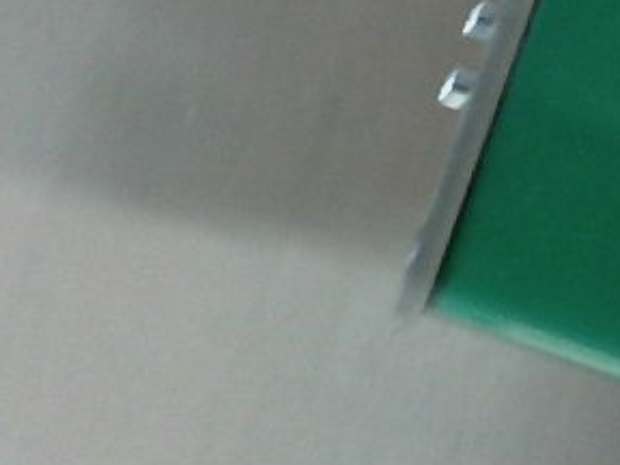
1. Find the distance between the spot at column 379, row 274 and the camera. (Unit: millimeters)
Depth: 261mm.
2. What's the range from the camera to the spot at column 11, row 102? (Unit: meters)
0.266m from the camera.
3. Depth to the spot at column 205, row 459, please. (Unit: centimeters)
The camera is 27.6cm from the spot at column 205, row 459.
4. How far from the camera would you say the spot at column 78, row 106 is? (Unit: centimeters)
The depth is 26.4cm.
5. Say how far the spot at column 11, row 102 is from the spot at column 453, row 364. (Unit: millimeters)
It's about 133mm.
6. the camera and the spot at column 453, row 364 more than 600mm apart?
no
